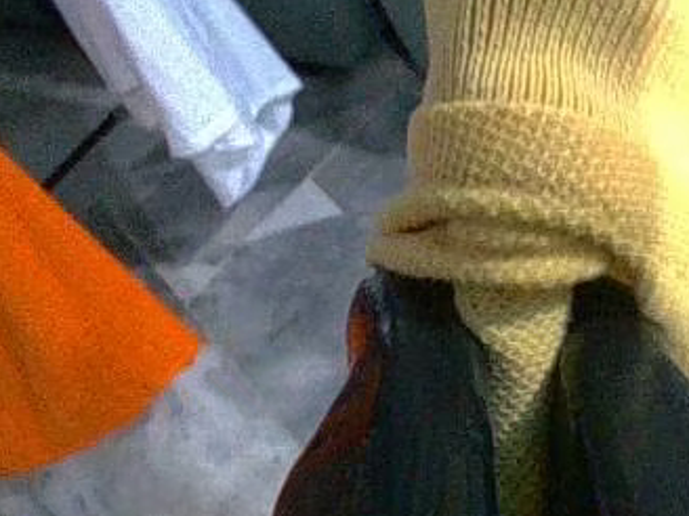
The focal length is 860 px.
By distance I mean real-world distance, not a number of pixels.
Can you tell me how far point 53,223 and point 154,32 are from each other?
0.201m

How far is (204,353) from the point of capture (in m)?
1.029

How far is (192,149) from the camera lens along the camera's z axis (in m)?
0.871

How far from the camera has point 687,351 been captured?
75mm

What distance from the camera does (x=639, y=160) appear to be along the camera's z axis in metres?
0.080

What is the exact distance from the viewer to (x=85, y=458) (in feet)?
3.231

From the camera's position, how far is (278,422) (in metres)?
0.930

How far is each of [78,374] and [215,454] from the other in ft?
0.542

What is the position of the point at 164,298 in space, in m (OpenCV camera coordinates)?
(-0.224, 0.052, 1.109)

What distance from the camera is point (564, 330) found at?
74 mm

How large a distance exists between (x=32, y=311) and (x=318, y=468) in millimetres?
804

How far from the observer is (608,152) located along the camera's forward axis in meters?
0.078

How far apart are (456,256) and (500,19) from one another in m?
0.031

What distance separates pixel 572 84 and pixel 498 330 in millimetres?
29

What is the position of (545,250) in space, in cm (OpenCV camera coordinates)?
(1.8, -0.1, 7.4)

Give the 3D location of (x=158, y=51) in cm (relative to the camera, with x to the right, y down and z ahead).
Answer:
(-17.5, -19.7, 83.0)

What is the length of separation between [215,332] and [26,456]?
0.240 meters

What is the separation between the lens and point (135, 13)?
81.1 centimetres
